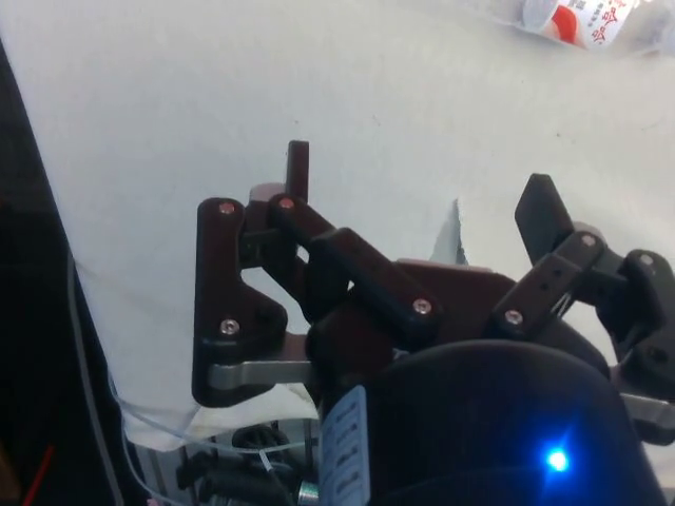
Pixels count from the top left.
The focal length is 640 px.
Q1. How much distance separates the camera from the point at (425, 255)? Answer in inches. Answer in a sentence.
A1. The point at (425, 255) sits 24.3 in from the camera.

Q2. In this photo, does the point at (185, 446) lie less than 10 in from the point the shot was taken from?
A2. no

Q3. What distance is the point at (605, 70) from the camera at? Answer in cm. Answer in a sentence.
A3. In camera coordinates, the point at (605, 70) has a depth of 50.7 cm.

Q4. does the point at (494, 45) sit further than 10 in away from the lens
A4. yes

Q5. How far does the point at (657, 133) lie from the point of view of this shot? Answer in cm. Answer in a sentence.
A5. Relative to the camera, the point at (657, 133) sits at a depth of 53.5 cm.

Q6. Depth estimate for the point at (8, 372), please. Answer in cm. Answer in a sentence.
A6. The point at (8, 372) has a depth from the camera of 115.3 cm.

